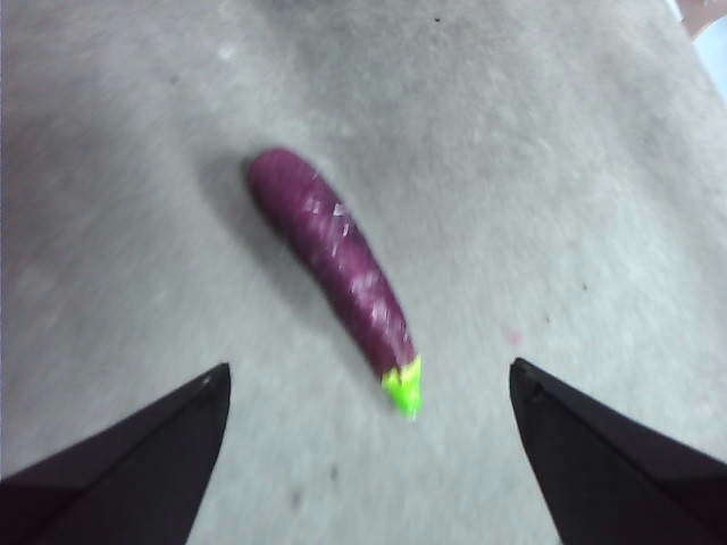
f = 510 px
How far is it, along the gripper's heading, from the fingertips to the eggplant in inches? Number only.
5.9

Which way should the end effector shift to line up with the eggplant, left or right?
left

